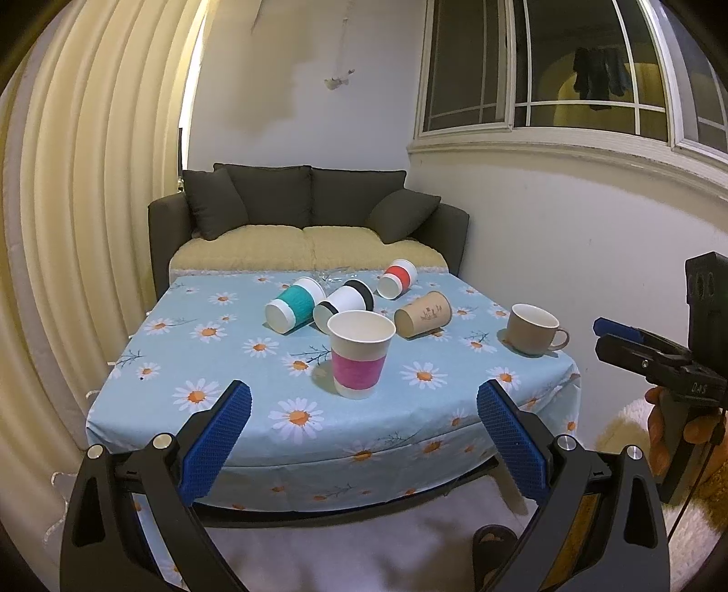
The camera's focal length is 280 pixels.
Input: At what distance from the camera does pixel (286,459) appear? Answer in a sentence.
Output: In this image, the depth of pixel (286,459) is roughly 10.8 in.
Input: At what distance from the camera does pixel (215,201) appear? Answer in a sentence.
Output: In this image, the depth of pixel (215,201) is roughly 40.4 in.
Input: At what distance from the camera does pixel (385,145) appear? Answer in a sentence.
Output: In this image, the depth of pixel (385,145) is roughly 61.2 in.
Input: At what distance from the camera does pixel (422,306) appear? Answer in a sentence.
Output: In this image, the depth of pixel (422,306) is roughly 18.5 in.
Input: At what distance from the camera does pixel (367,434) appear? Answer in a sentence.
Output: In this image, the depth of pixel (367,434) is roughly 11.8 in.
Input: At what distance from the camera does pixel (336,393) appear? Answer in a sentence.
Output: In this image, the depth of pixel (336,393) is roughly 13.2 in.
